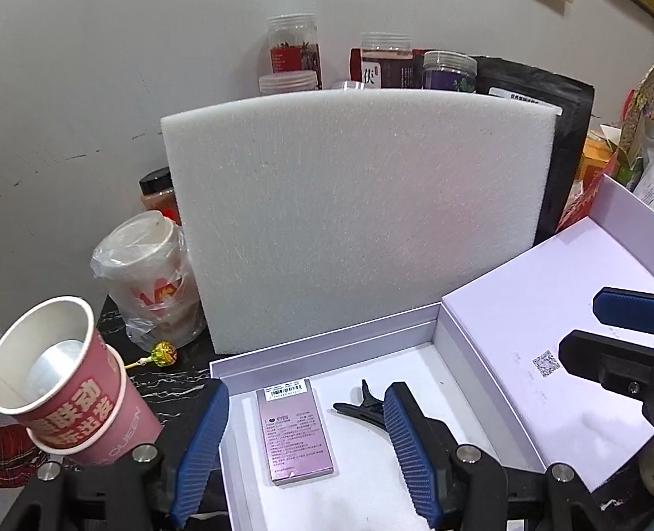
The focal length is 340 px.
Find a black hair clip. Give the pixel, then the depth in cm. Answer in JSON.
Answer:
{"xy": [360, 410], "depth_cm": 26.6}

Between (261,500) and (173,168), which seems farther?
(173,168)

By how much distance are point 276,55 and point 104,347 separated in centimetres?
35.1

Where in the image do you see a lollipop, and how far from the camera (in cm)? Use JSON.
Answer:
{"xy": [163, 354], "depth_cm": 31.8}

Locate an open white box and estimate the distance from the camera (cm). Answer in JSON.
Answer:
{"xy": [483, 390], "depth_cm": 25.5}

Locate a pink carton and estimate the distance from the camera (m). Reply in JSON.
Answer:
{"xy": [299, 435], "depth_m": 0.252}

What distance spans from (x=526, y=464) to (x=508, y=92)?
0.34m

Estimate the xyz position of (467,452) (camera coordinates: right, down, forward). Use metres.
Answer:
(0.037, 0.047, 0.073)

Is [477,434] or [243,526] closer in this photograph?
[243,526]

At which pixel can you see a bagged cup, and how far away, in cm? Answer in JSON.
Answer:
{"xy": [149, 279], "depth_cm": 29.3}

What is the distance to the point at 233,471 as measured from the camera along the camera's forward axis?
0.712 feet

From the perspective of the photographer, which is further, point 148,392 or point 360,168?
point 148,392

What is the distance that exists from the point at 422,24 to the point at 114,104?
430 millimetres

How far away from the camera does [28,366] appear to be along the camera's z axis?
0.489 ft

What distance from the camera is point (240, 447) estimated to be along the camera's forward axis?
257mm

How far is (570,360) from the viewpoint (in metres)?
0.11

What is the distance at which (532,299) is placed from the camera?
27.2cm

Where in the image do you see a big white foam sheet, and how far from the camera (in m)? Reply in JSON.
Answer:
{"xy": [360, 224], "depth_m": 0.283}

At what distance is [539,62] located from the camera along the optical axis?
421 millimetres

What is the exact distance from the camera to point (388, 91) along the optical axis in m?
0.23

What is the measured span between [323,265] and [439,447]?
0.23 m

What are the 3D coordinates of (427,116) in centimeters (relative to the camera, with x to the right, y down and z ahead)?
(7.8, -11.6, 23.9)

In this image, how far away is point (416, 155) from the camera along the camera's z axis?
0.837 ft
